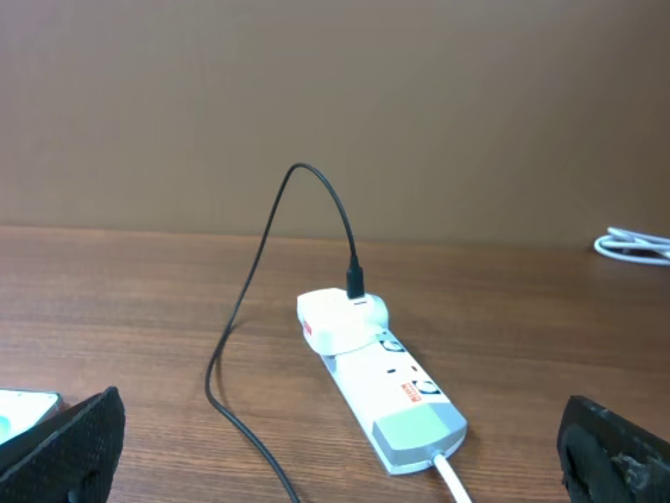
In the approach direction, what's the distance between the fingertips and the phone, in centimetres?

17.3 centimetres.

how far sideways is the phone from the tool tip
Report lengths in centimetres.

Something like 24.7 centimetres to the left.

